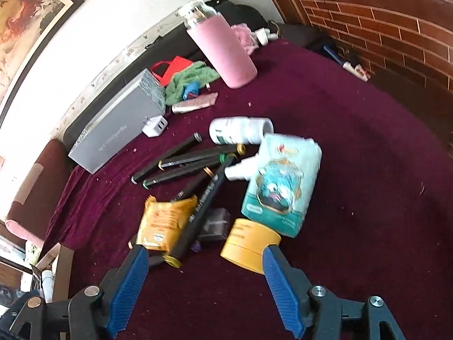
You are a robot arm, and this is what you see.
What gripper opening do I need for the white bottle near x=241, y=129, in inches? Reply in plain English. Around 1.3 in across.
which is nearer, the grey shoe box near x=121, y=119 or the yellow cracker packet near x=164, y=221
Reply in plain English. The yellow cracker packet is nearer the lens.
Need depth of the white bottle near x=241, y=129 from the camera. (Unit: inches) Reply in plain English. The depth is 9.4 in.
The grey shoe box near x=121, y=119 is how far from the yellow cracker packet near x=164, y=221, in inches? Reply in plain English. Estimated: 13.9 in.
